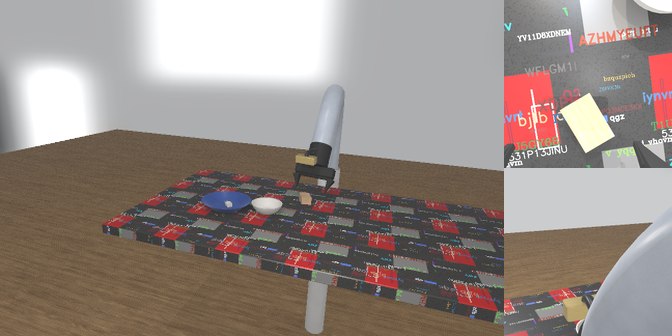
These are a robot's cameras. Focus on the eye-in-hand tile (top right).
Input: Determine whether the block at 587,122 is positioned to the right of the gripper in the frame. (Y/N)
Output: Y
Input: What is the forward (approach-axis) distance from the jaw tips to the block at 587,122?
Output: 2.1 cm
